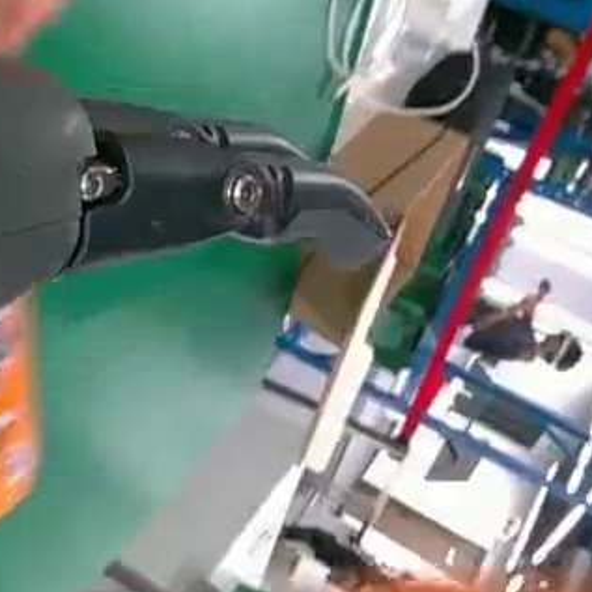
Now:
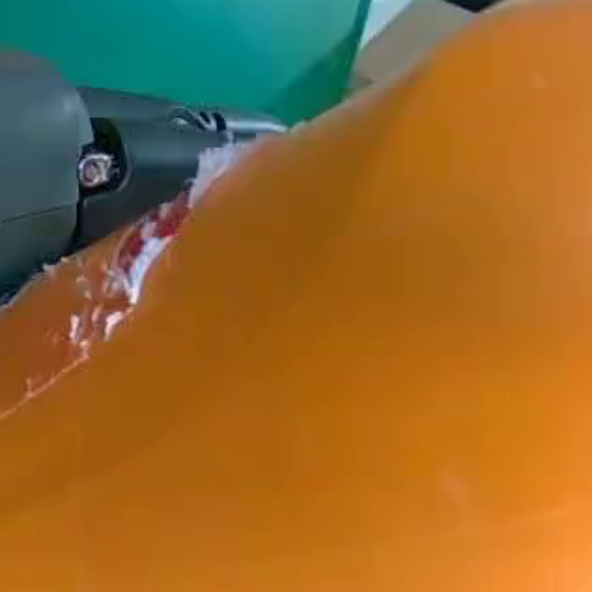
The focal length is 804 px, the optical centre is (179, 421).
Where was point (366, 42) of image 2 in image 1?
[338, 145]
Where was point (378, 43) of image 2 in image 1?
[349, 147]
